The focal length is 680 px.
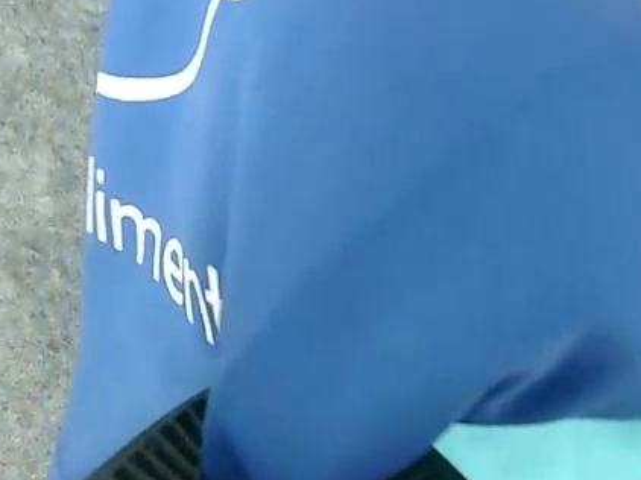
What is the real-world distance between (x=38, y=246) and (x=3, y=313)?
0.029 meters

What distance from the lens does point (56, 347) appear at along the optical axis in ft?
0.859

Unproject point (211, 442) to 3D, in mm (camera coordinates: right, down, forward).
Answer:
(-18, 33, 110)

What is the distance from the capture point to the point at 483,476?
0.747 feet

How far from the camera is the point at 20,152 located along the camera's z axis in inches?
10.13

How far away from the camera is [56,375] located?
0.862ft

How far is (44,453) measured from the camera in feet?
0.864

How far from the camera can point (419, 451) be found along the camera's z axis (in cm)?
10.5

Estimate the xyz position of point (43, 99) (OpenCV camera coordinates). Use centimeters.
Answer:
(-10.1, -5.1, 25.7)

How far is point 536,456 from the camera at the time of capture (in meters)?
0.226

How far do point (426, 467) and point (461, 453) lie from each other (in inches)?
5.15

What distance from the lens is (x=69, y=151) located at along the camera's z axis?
0.259 meters

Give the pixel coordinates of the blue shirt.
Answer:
(438, 198)

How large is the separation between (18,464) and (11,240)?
0.086m

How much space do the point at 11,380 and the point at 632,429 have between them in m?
0.224

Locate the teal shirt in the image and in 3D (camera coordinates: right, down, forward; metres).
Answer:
[574,459], at (0.086, 0.074, 0.225)
